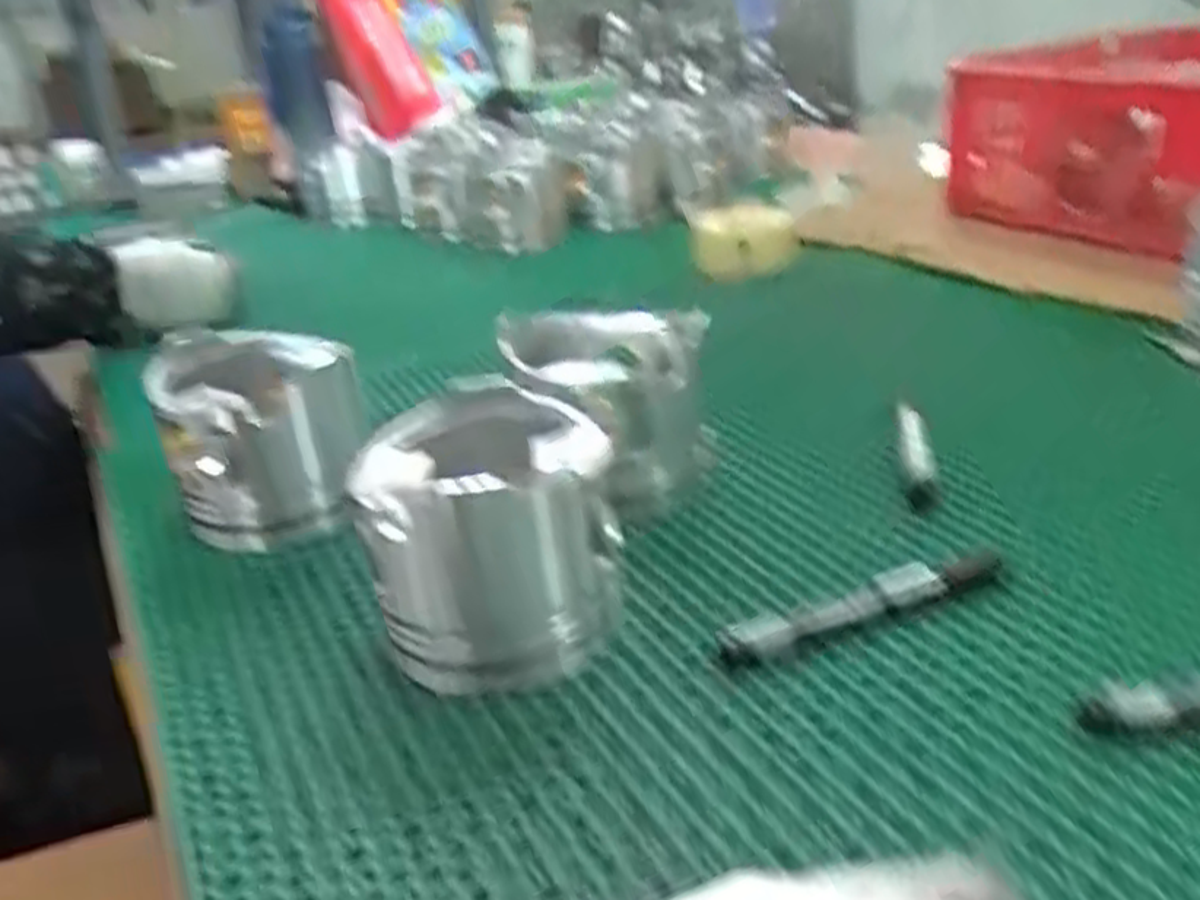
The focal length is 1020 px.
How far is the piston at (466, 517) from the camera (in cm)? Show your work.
Edge pixels: (482, 378), (482, 693)
Physical size parallel to the image plane ≈ 14.1 cm
Size in the image = 693 − 378 = 315 px
Depth = focal length × physical size ÷ size in the image = 1020 × 14.1 ÷ 315 = 45.7 cm
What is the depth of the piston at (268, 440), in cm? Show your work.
Edge pixels: (154, 421), (368, 422)
Physical size parallel to the image plane ≈ 12.2 cm
Size in the image = √((368 − 154)² + (422 − 421)²) = 214 px
Depth = focal length × physical size ÷ size in the image = 1020 × 12.2 ÷ 214 = 58.1 cm
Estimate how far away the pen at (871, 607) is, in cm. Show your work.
Edge pixels: (719, 655), (998, 556)
Physical size parallel to the image plane ≈ 13.1 cm
Size in the image = √((998 − 719)² + (655 − 556)²) = 296 px
Depth = focal length × physical size ÷ size in the image = 1020 × 13.1 ÷ 296 = 45.1 cm
